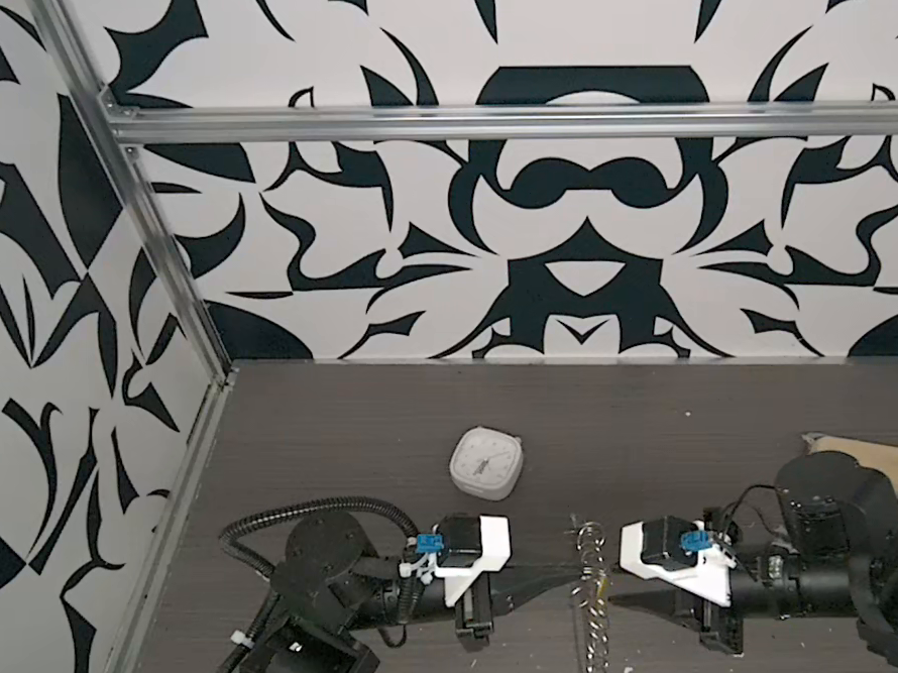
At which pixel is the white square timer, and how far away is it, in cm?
(485, 462), 106.4 cm
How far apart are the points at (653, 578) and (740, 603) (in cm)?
7.5
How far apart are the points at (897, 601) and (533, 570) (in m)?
0.263
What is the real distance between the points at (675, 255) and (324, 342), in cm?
57.7
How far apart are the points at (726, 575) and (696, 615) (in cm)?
3.7
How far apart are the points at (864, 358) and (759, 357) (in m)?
0.173
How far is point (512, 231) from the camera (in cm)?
108.9
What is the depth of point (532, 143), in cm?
99.2
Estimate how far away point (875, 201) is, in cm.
105.6
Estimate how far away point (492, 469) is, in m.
1.062
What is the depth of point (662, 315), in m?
1.209
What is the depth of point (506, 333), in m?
1.228
